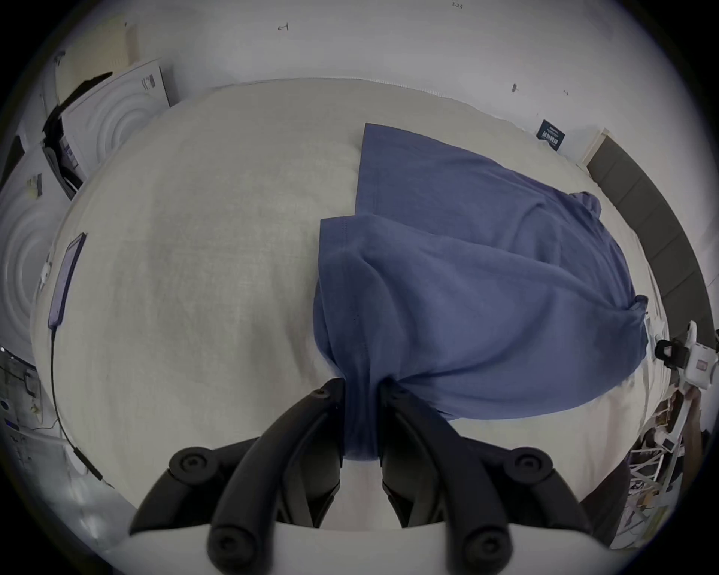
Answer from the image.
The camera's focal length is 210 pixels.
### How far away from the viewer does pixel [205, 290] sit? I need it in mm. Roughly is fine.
143 millimetres.

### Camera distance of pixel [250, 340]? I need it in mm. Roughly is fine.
132 millimetres.

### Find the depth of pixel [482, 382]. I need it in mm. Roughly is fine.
141 millimetres.

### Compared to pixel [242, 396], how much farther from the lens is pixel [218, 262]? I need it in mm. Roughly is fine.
38 millimetres.

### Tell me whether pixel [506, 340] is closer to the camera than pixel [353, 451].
No.

